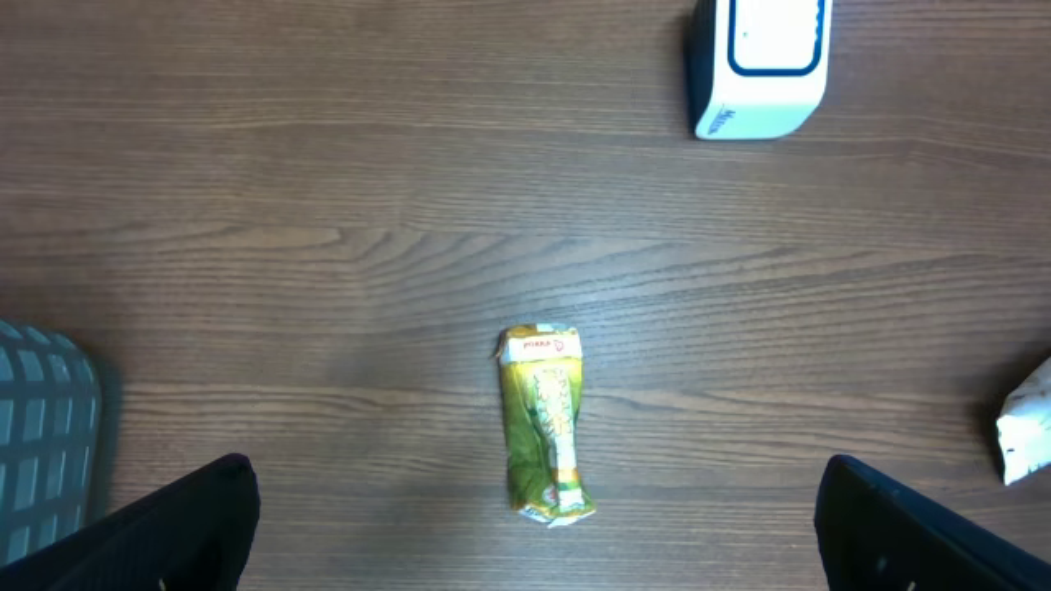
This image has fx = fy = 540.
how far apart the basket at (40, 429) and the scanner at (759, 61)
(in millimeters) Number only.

524

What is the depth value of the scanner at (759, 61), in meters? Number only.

0.390

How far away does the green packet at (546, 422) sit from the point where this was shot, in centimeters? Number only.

35.9

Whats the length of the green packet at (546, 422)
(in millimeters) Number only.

139

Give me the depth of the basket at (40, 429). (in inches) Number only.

12.0

